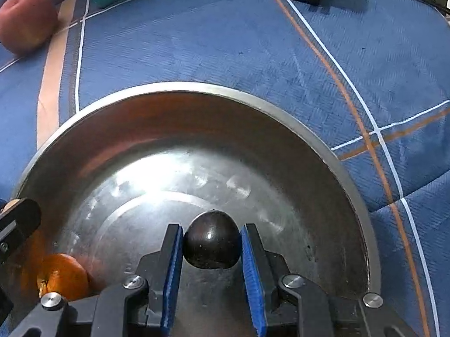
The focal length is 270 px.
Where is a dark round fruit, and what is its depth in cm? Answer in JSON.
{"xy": [212, 239], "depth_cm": 11.1}
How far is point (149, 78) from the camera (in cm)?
19.3
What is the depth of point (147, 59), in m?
0.201
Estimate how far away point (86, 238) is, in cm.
16.6
